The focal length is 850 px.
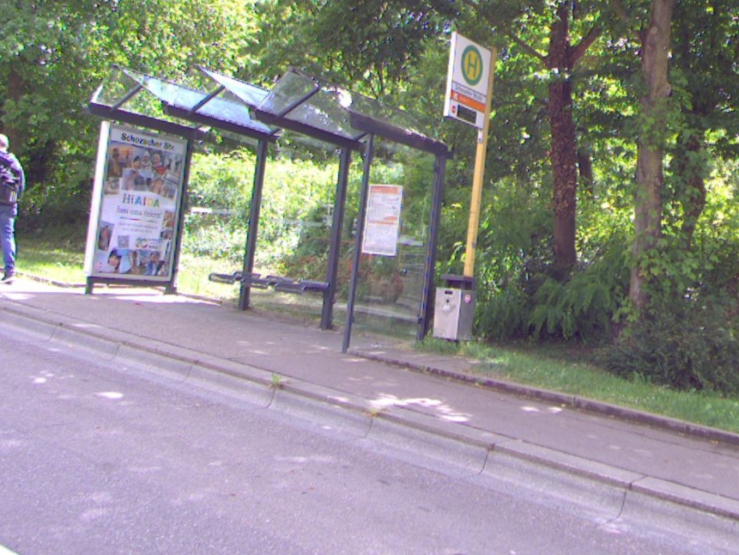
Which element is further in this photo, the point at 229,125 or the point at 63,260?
the point at 63,260

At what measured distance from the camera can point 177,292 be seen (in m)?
13.0

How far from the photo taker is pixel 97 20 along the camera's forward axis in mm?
15923

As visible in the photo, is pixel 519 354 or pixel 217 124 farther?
pixel 217 124

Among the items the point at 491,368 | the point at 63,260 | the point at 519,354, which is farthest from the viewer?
the point at 63,260

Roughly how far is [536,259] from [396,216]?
5.07 meters

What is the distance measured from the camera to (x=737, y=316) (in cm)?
1202

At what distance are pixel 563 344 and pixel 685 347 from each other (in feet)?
9.76

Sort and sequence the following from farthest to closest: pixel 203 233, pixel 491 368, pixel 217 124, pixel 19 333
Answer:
pixel 203 233, pixel 217 124, pixel 19 333, pixel 491 368

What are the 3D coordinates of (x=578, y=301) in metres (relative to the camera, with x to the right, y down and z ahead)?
(2.92, 0.33, 11.54)

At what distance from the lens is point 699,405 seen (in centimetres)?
731

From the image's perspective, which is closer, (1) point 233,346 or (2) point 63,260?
(1) point 233,346

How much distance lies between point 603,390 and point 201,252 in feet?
40.0

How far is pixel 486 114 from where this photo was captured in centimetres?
975

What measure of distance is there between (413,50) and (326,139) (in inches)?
135

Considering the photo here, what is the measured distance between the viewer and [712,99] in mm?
11404

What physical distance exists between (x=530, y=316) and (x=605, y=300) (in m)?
1.18

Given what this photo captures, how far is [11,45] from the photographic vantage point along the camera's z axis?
14083 mm

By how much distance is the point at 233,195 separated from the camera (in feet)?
66.5

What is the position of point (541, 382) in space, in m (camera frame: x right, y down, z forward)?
(1.65, 0.97, 7.99)

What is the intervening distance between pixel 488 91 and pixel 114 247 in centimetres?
559

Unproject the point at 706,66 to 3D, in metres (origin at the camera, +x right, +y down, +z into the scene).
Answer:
(4.97, -2.99, 11.78)

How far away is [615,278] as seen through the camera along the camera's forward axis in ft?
40.1
